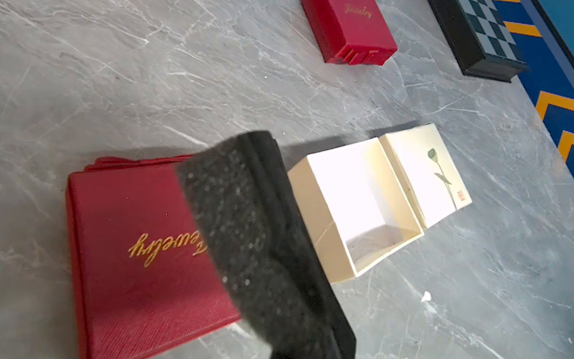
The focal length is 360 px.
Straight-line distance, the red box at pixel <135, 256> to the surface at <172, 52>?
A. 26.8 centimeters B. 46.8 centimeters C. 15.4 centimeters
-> C
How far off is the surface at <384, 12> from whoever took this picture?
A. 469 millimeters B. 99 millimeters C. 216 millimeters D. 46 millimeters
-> A
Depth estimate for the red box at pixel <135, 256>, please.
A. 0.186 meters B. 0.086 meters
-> A
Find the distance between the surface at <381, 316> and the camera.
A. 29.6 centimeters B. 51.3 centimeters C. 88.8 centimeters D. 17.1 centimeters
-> A
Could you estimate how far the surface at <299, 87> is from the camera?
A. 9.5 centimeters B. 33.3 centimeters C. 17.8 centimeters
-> B
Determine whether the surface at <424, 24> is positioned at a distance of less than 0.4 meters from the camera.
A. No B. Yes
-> A
